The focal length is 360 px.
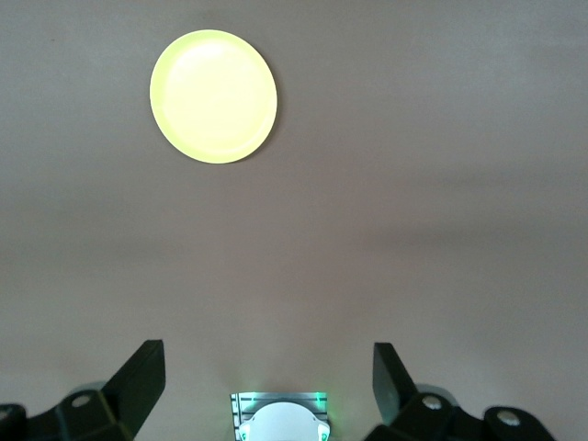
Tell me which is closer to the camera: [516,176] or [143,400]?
[143,400]

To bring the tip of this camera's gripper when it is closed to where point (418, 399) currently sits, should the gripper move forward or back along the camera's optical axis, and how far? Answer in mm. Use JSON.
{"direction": "back", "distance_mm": 56}

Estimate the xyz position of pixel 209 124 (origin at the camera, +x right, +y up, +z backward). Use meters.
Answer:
(-0.134, 0.150, -0.546)

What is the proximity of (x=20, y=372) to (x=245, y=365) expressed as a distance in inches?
17.77

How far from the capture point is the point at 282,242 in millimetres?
607

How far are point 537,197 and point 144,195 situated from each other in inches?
25.36

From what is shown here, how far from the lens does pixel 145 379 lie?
0.427ft

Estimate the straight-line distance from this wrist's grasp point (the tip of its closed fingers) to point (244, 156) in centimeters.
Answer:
42.1

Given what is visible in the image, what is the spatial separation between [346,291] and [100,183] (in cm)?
45.6

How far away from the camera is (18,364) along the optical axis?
27.38 inches

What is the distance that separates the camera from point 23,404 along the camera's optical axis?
727 millimetres

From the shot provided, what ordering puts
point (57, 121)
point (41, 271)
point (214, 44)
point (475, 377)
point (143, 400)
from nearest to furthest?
point (143, 400), point (214, 44), point (57, 121), point (41, 271), point (475, 377)

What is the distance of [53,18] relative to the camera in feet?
1.653

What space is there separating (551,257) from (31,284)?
92.4cm

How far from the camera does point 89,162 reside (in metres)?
0.569

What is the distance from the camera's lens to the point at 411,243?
0.605 metres

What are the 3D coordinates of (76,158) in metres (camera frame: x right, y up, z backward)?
(-0.353, 0.102, -0.567)

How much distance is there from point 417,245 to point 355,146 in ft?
0.664

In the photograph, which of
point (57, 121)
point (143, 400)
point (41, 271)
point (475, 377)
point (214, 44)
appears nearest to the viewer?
point (143, 400)

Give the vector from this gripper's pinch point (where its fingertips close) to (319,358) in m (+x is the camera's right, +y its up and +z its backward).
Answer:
(0.055, -0.203, -0.518)

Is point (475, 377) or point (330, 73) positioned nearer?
point (330, 73)

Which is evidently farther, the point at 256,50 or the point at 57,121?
the point at 57,121

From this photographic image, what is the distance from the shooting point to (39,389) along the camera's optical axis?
2.346 ft

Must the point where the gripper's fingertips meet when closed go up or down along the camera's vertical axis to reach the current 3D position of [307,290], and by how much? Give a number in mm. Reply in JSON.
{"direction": "down", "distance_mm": 63}

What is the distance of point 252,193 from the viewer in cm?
58.2

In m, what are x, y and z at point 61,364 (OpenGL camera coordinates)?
(-0.464, -0.281, -0.694)

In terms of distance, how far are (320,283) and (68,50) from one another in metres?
0.535
